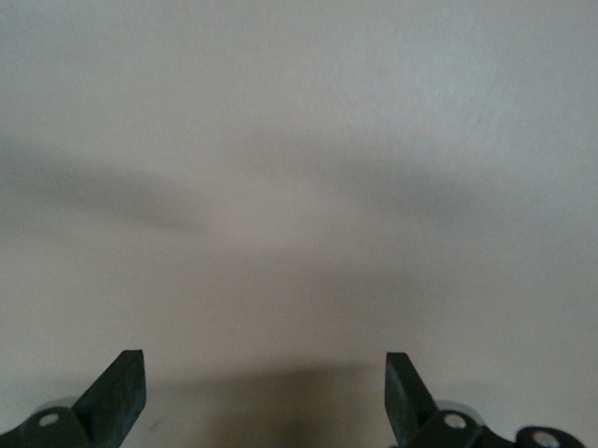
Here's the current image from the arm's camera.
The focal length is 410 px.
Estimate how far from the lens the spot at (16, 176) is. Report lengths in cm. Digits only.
25.8
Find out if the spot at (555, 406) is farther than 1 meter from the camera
no
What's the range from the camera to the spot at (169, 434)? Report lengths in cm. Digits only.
36.1
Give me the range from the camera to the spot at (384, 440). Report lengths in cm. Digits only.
41.5
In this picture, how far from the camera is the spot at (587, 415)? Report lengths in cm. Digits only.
45.8
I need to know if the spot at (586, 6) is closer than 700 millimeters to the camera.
yes
